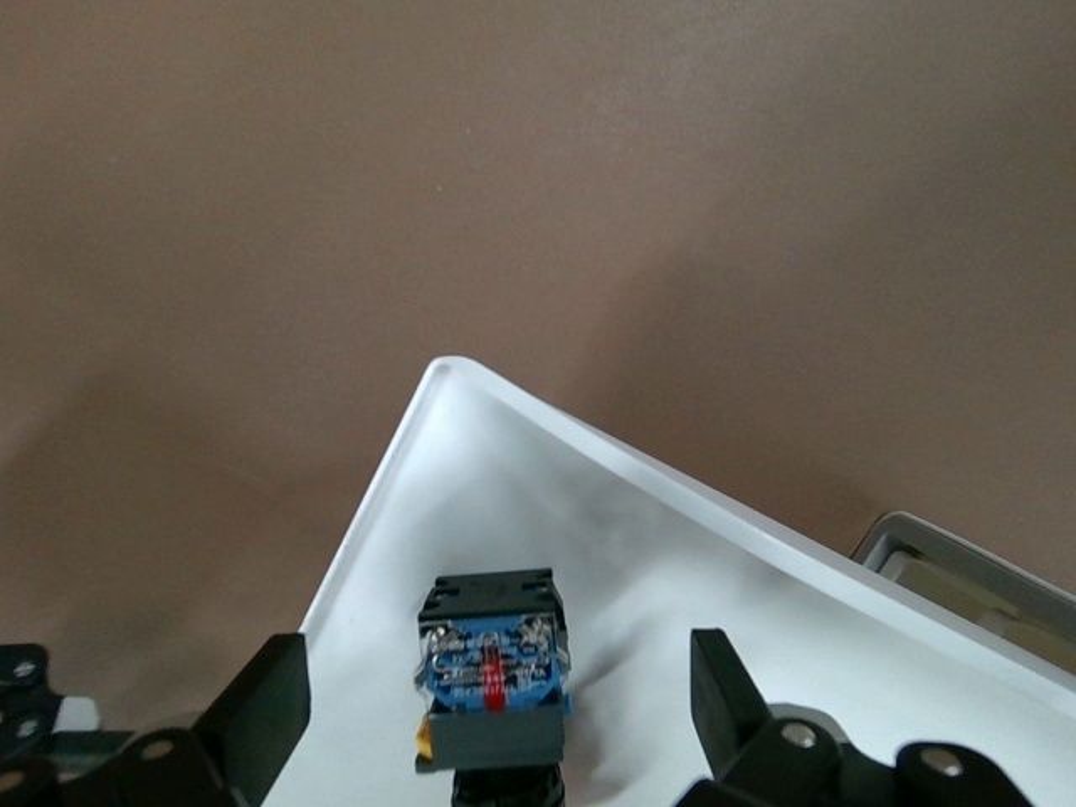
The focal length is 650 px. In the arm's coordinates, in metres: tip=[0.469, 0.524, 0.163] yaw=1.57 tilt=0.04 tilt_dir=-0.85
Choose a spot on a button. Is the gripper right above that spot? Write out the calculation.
Button: at (490, 673)
Going straight down, the gripper lands at: (499, 643)
Error right in the image ≈ -0.001 m
Error up in the image ≈ -0.001 m
Image right, in the arm's axes = (cos(yaw), sin(yaw)) = (cos(1.57), sin(1.57)) = (0.001, 1.000)
Image up, in the arm's axes = (-sin(yaw), cos(yaw)) = (-1.000, 0.001)
Move = error right · image right + error up · image up = -0.001 · (0.001, 1.000) + (-0.001) · (-1.000, 0.001) = (0.001, -0.001) m
Goal = tip + move = (0.469, 0.524) + (0.001, -0.001) = (0.470, 0.523) m
Length of the move = √(0.001² + (-0.001)²) = 0.001 m
Lined up (within 0.02 m)? 0.001 < 0.02, so yes
